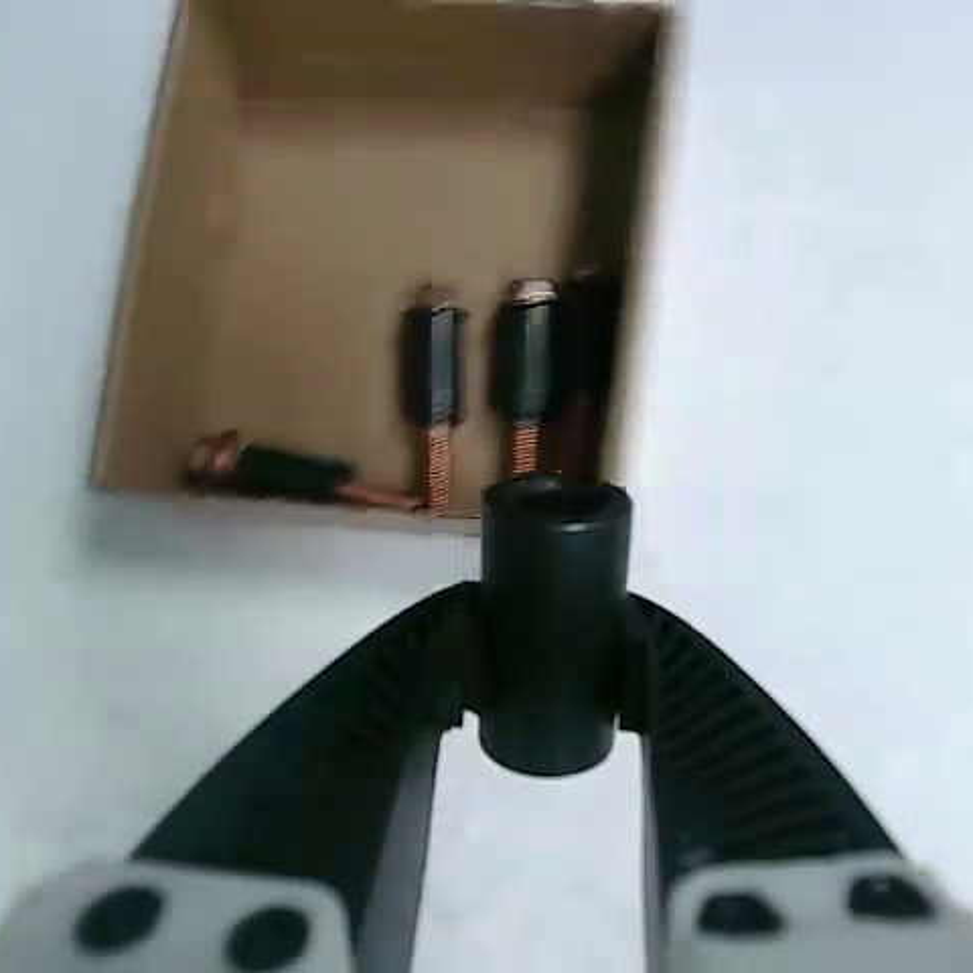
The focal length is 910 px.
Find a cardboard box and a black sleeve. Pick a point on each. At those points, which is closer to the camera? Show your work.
Cardboard box: at (138, 327), depth ≈ 27.6 cm
Black sleeve: at (556, 588), depth ≈ 10.8 cm
Compare the depths: 10.8 < 27.6
Answer: black sleeve
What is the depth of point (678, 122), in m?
0.318
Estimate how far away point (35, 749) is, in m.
0.300
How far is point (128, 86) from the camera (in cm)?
33.6
